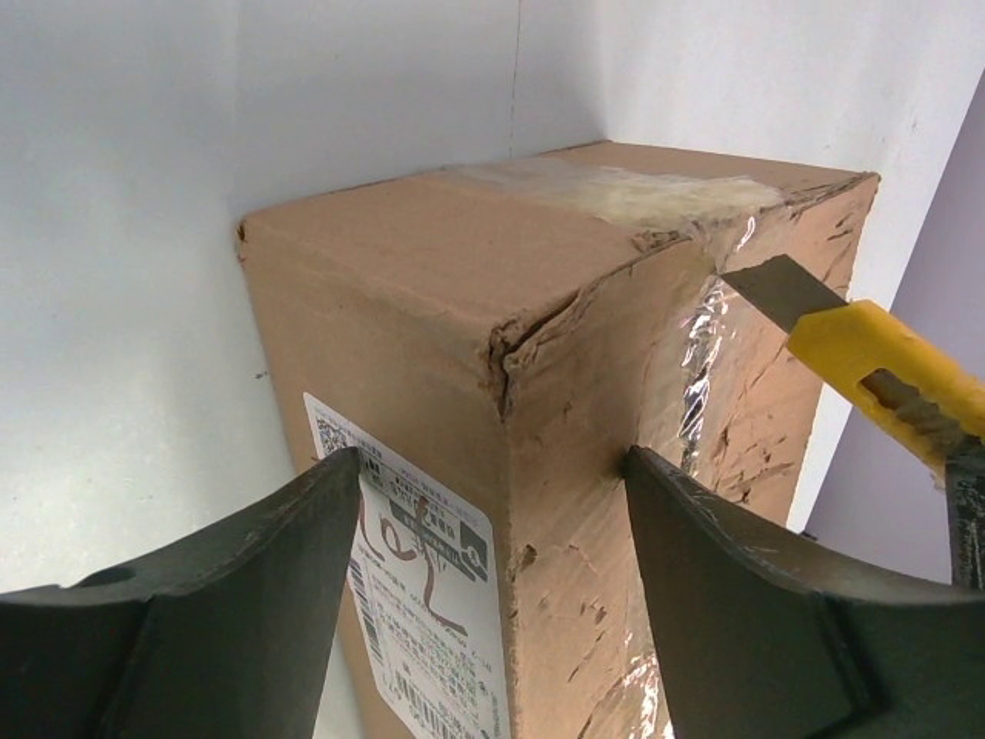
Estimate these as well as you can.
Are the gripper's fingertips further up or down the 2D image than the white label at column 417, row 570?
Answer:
up
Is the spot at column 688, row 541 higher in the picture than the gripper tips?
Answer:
no
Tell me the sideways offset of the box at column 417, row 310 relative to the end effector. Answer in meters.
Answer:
left by 0.012 meters
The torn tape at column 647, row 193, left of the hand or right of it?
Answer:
right
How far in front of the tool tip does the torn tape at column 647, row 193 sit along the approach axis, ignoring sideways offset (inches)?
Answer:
approximately 2.3 inches
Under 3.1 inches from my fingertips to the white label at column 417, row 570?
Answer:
yes
